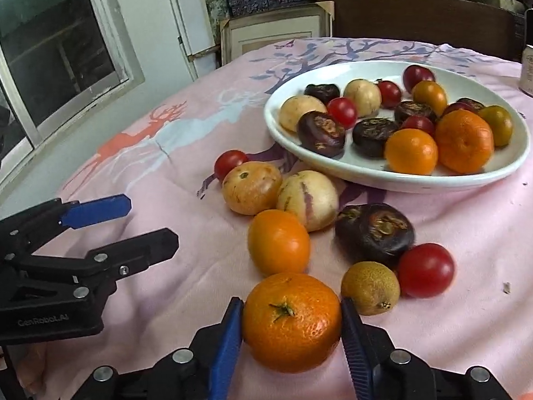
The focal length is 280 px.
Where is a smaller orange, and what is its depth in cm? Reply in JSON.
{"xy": [278, 242], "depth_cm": 13.9}
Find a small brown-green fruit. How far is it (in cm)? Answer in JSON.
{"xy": [369, 287], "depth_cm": 12.2}
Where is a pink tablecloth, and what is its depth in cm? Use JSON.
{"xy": [516, 243], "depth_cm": 14.1}
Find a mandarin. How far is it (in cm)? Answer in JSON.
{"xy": [291, 321], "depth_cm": 10.0}
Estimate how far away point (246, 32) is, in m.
1.159
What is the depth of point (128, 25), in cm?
82.9
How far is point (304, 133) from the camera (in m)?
0.199
